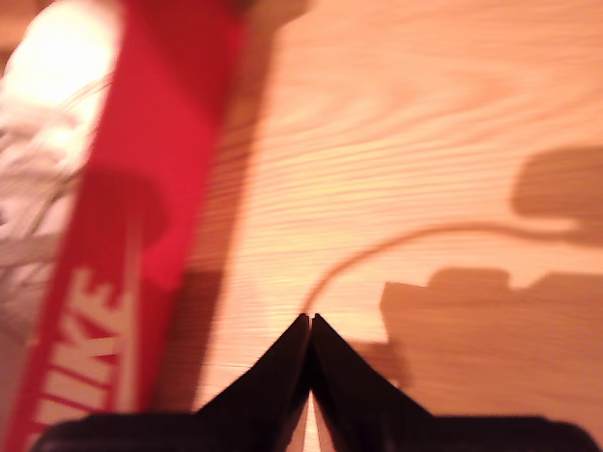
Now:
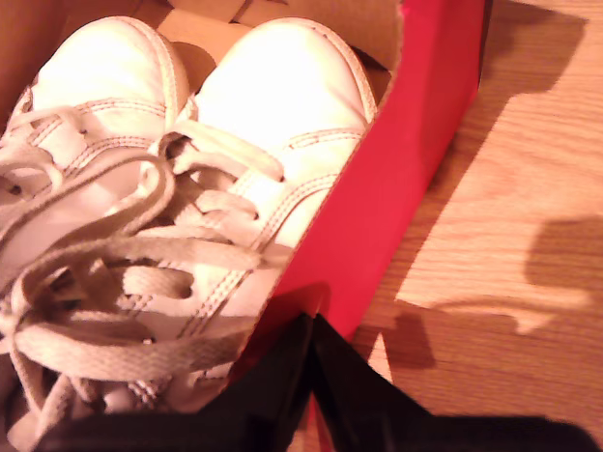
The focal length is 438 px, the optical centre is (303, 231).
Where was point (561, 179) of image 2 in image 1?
[293, 96]
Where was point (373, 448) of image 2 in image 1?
on the gripper
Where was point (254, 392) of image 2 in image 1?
on the gripper
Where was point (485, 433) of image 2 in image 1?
on the gripper
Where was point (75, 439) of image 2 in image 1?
on the gripper
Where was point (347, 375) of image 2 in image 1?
on the gripper
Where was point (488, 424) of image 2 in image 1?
on the gripper
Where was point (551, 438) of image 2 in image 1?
on the gripper
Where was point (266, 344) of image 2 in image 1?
on the gripper
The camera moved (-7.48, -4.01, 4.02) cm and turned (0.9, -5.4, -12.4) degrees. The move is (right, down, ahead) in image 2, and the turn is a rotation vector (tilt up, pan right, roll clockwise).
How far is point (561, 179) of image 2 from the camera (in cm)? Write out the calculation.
Match in image 1: (293, 96)
Lens distortion: small
Corrected for the turn = (293, 96) rotated by (-0.9, 5.4, 12.4) degrees = (363, 108)
Parallax in x = 363 − 561 = -198 px
Pixels from centre = 363 − 303 = 60 px
Depth = (focal length × move right − pixels from centre × move ahead) / parallax = (438 × (-7.48) − 60 × 4.02) / (-198) = (-3276.24 − 241.2) / (-198) = -3517.44 / (-198) = 17.8 cm
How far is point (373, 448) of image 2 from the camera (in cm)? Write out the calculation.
Match in image 1: it moves with the camera, so can't triangulate
Estimated depth ≈ 6.1 cm
